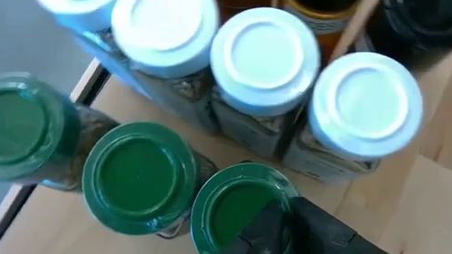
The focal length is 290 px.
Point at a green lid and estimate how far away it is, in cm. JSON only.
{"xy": [139, 176], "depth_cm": 11.0}
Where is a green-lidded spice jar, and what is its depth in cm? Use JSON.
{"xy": [34, 133], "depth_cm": 11.3}
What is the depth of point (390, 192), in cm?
26.2
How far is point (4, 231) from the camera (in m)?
0.220
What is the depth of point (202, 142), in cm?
25.9
